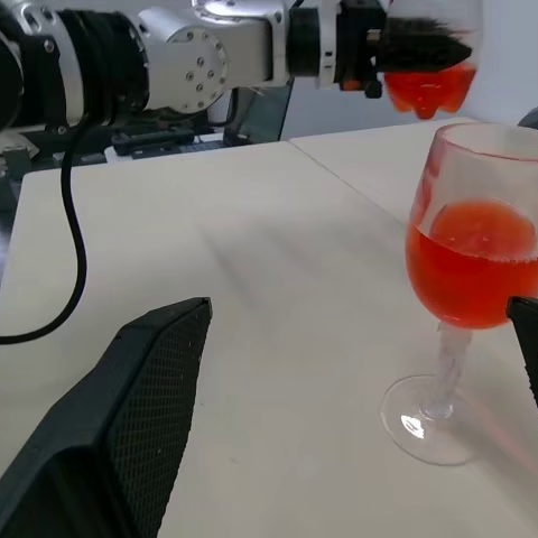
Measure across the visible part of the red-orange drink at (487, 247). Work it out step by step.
True size: about 5.7 cm
Endpoints: (421, 299), (526, 218)
Apparent size = sqrt((526 - 421)^2 + (299 - 218)^2) = 133 px
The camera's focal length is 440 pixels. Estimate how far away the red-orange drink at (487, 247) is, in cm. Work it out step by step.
Distance from the camera = focal length * true size / apparent size = 440 * 5.7 / 133 = 18.9 cm
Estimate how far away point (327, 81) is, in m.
0.322
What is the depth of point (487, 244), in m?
0.175
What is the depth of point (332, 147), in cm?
68.7
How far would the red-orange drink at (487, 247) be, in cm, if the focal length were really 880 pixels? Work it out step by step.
Distance from the camera = focal length * true size / apparent size = 880 * 5.7 / 133 = 37.7 cm
